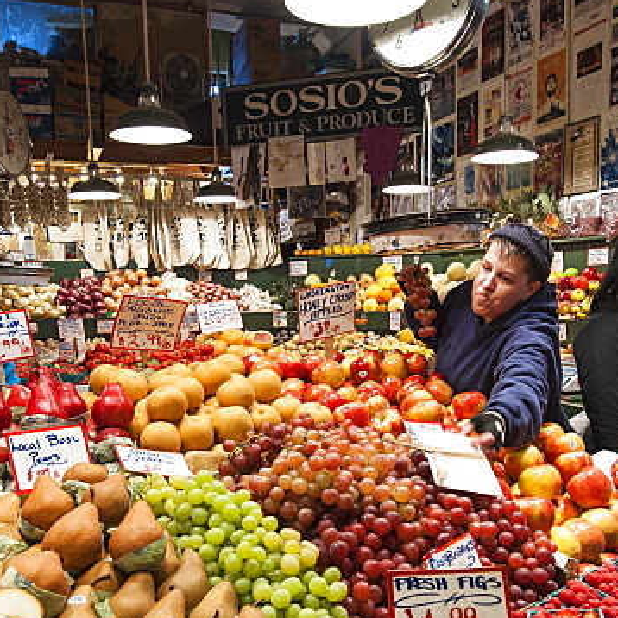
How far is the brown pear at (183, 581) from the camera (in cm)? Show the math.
Endpoints: (194, 550), (160, 599)
Physical size ≈ 12.9 cm
Size in the image = √((194 - 160)² + (599 - 550)²) = 60 px
Focal length ≈ 720 px
Distance = focal length × physical size / size in the image = 720 × 12.9 / 60 = 154.8 cm
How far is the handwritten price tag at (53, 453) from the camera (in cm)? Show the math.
Endpoints: (10, 463), (89, 450)
Physical size ≈ 22.1 cm
Size in the image = √((89 - 10)² + (463 - 450)²) = 80 px
Distance = focal length × physical size / size in the image = 720 × 22.1 / 80 = 198.9 cm
